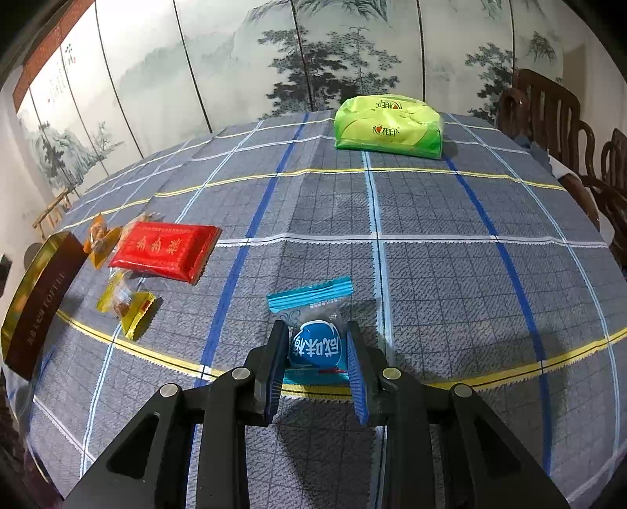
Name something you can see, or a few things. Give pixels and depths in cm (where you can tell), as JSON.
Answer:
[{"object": "orange sweet", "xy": [100, 239]}, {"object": "yellow-wrapped sweet", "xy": [125, 305], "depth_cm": 14.8}, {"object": "red packet", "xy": [165, 251], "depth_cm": 18.4}, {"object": "green tissue pack", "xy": [388, 125], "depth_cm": 24.4}, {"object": "blue-and-clear wrapped sweet", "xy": [316, 333]}]

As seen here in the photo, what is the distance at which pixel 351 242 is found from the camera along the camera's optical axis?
7.08 inches

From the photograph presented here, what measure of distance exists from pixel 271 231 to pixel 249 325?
0.286 ft

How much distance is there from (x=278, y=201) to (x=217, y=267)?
91 millimetres

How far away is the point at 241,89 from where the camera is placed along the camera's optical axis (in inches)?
31.31

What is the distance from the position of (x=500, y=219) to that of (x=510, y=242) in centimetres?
3.1

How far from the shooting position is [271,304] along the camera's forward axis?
0.124 metres

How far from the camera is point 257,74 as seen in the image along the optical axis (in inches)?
29.22

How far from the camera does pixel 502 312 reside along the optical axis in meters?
0.121

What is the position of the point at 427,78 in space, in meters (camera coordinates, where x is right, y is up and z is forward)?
(0.479, 0.797, 0.711)

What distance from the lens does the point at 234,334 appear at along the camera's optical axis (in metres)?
0.143

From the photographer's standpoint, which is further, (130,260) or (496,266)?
(130,260)

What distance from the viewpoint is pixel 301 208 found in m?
0.217

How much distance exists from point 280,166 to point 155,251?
0.591 ft

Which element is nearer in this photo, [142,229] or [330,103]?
[142,229]

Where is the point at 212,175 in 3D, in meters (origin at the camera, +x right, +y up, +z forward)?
(-0.145, 0.130, 0.308)

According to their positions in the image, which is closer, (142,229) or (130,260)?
(130,260)

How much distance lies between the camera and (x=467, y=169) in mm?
234
